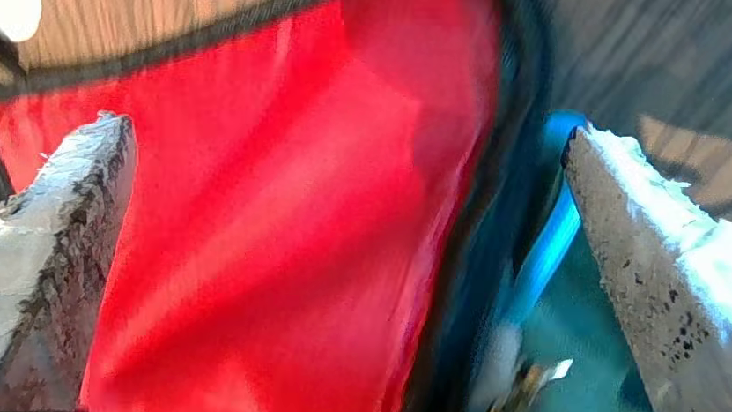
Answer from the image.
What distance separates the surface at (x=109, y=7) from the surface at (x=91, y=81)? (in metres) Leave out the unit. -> 0.059
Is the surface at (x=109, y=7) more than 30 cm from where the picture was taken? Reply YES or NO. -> NO
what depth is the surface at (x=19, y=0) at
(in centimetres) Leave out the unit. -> 24.3
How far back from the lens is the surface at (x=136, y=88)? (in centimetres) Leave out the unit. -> 26.2
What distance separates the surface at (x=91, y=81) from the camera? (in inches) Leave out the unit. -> 10.7
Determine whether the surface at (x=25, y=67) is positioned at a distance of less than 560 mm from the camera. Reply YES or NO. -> YES
